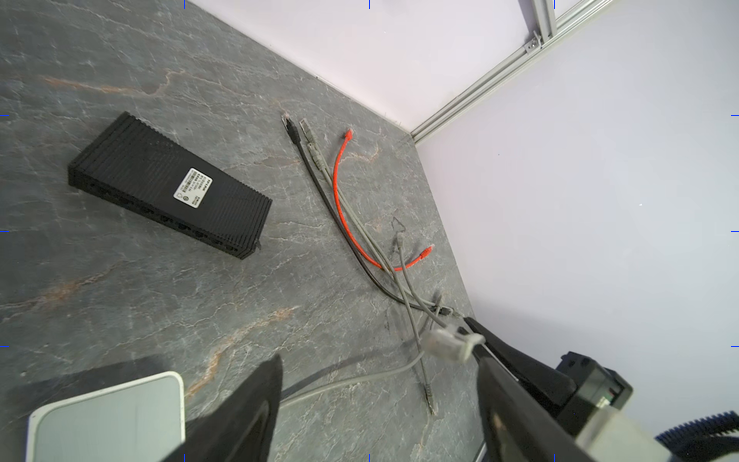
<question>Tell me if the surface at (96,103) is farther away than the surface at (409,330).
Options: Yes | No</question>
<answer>No</answer>
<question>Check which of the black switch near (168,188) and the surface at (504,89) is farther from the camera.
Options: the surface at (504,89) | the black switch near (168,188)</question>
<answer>the surface at (504,89)</answer>
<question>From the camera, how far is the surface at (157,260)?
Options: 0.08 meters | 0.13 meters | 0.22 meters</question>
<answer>0.22 meters</answer>
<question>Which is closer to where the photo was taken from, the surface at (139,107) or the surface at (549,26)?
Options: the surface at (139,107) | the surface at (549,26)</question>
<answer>the surface at (139,107)</answer>
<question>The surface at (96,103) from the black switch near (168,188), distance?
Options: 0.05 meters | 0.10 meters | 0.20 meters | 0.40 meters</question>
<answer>0.10 meters</answer>
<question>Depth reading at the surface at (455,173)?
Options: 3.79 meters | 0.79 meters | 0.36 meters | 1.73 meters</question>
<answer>0.79 meters</answer>
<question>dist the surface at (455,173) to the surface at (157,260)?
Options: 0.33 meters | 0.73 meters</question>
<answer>0.73 meters</answer>
